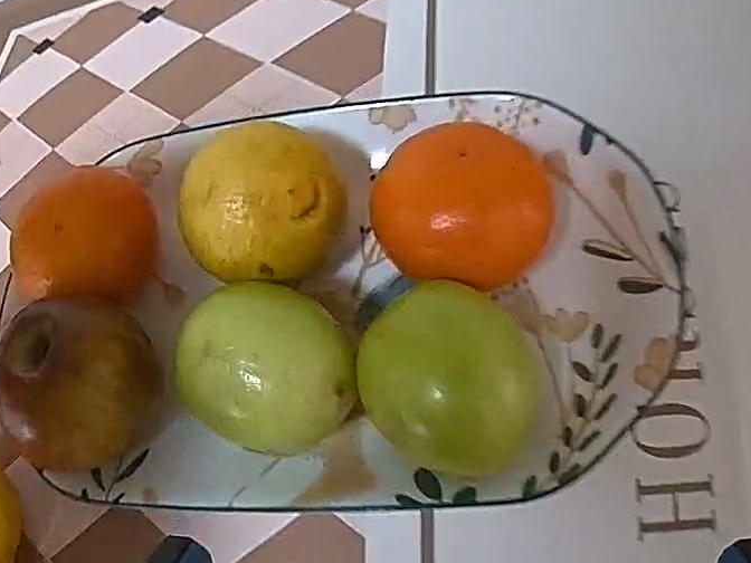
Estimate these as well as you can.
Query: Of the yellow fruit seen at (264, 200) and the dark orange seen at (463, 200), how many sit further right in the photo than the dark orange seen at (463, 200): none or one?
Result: None.
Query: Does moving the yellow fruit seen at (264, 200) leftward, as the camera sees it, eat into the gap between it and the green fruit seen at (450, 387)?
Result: No.
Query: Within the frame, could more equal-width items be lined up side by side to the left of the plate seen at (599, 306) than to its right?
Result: Yes.
